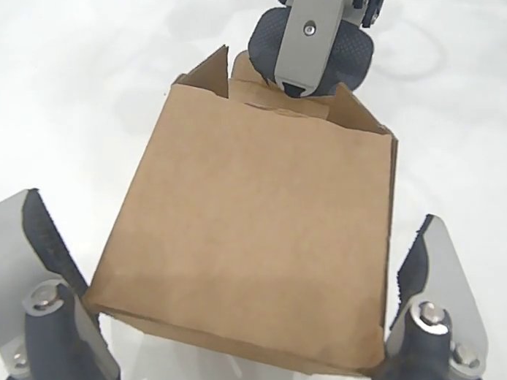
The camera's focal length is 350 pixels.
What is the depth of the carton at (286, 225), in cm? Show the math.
Physical size ≈ 7.9 cm
Edge pixels: (135, 172), (387, 261)
Size in the image = √((387 − 135)² + (261 − 172)²) = 267 px
Depth = focal length × physical size ÷ size in the image = 350 × 7.9 ÷ 267 = 10.4 cm
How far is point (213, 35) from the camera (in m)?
0.252
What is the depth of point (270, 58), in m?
0.164
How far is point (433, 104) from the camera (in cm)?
24.1
